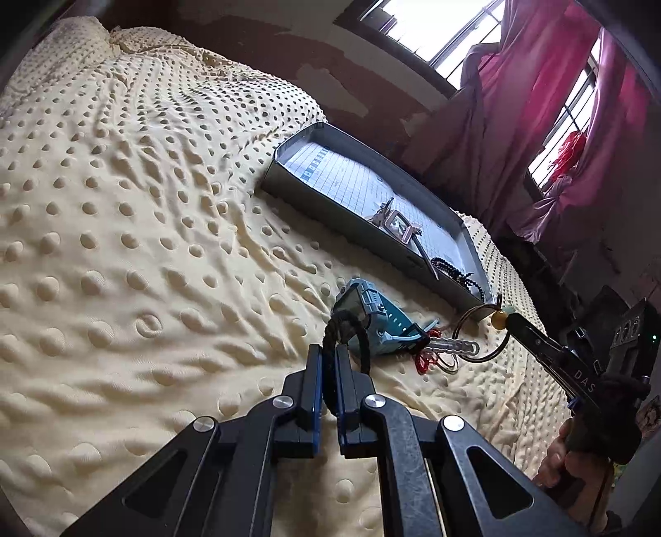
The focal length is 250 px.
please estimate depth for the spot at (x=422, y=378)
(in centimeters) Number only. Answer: 18.3
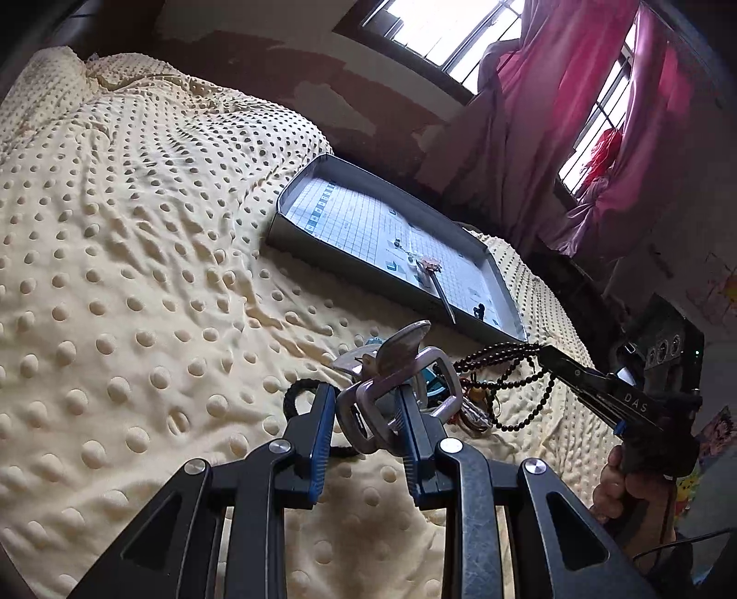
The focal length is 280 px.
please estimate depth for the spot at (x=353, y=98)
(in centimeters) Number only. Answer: 87.6
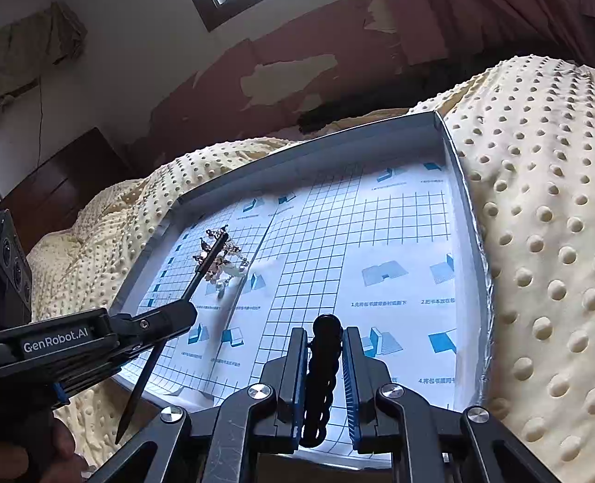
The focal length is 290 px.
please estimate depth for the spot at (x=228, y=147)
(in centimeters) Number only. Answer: 52.2
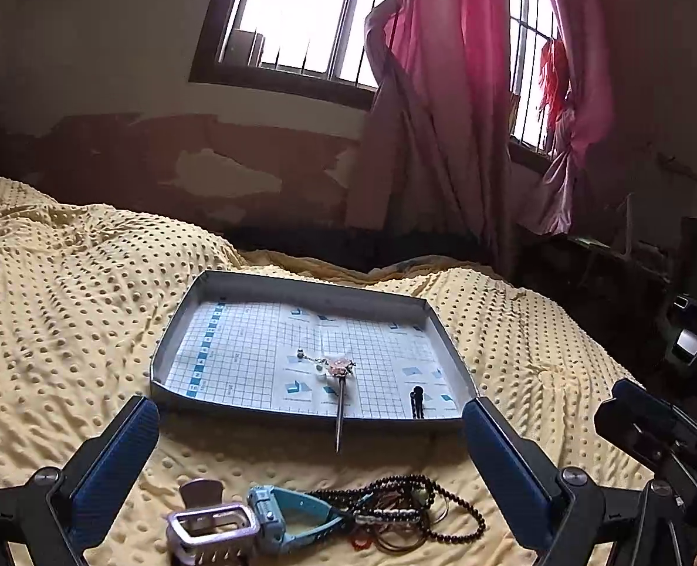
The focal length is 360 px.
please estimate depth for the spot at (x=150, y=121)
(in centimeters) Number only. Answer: 102.6
